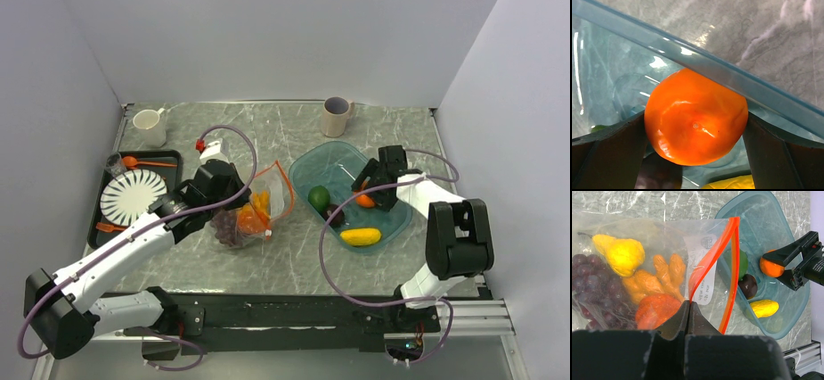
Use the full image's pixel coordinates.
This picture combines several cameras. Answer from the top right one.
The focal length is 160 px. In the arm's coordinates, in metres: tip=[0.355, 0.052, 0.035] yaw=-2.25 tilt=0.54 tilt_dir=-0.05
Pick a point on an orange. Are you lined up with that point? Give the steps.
Orange: pixel (696, 117)
Spot straight below the gripper: (695, 112)
Gap right in the image ≈ 0.015 m
Gap up in the image ≈ 0.021 m (as if seen from straight overhead; perspective puts the point's pixel below the landing spot)
Image right, in the arm's axes = (cos(yaw), sin(yaw)) = (cos(-2.25), sin(-2.25)) = (-0.628, -0.778)
Image up, in the arm's axes = (-sin(yaw), cos(yaw)) = (0.778, -0.628)
Move = gap right · image right + gap up · image up = 0.015 · (-0.628, -0.778) + 0.021 · (0.778, -0.628) = (0.007, -0.025) m
Goal = tip + move = (0.355, 0.052) + (0.007, -0.025) = (0.362, 0.027) m
Length of the move = √(0.007² + (-0.025)²) = 0.026 m
Lined up (within 0.02 m)? 0.026 ≥ 0.02, so no
